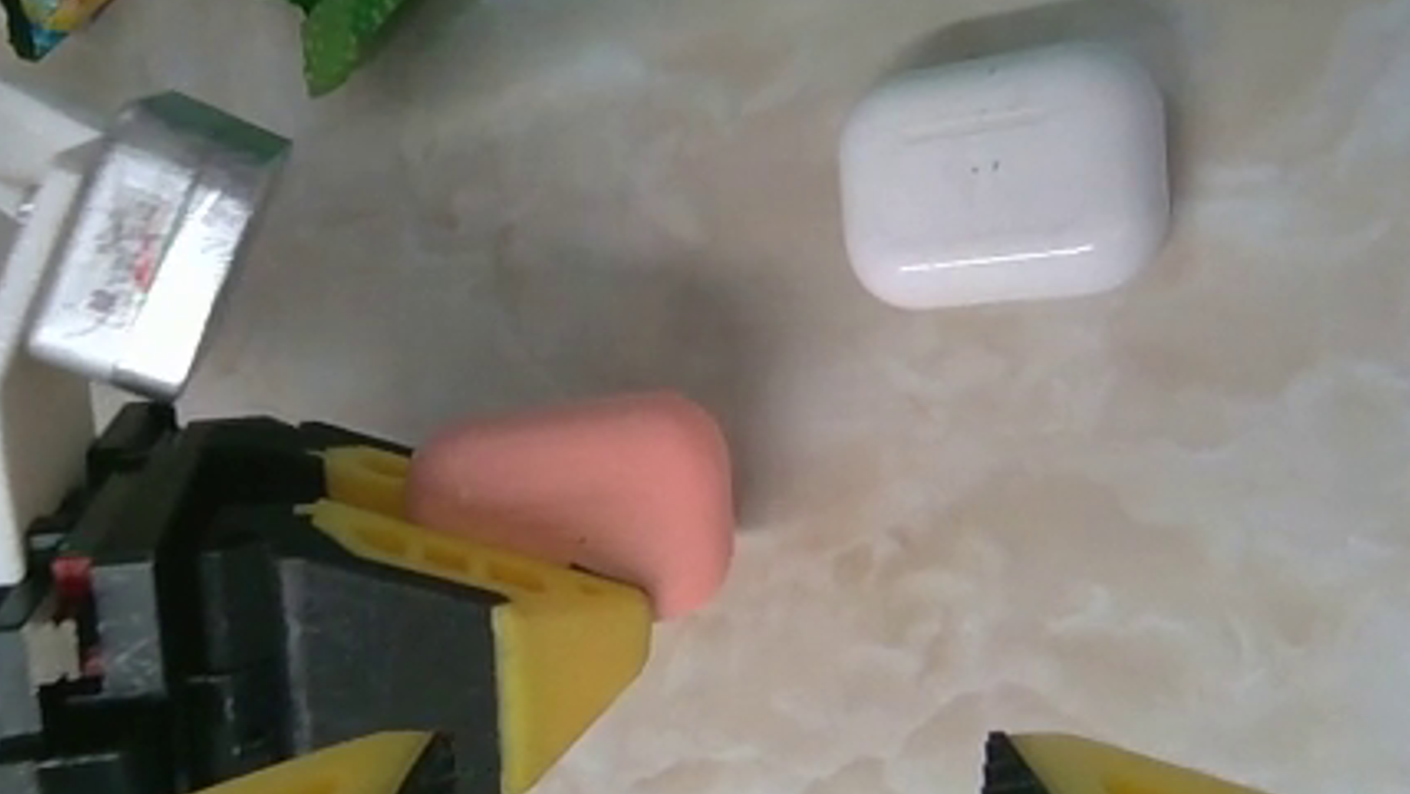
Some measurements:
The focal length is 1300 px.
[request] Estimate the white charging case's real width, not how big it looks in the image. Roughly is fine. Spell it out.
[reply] Six centimetres.
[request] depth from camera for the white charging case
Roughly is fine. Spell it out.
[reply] Twenty-three centimetres.
